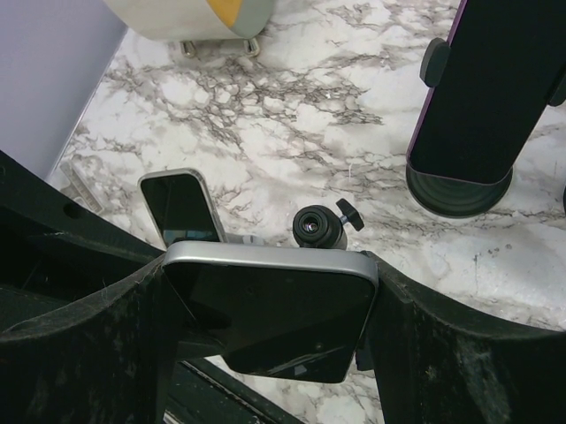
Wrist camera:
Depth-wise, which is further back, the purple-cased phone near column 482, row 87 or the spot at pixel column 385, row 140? spot at pixel column 385, row 140
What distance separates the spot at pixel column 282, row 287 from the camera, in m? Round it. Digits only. 0.12
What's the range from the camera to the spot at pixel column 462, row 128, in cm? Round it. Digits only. 22
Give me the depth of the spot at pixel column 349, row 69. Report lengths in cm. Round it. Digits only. 49
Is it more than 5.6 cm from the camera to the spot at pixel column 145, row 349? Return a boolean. true
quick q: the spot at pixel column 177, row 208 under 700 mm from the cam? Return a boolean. true
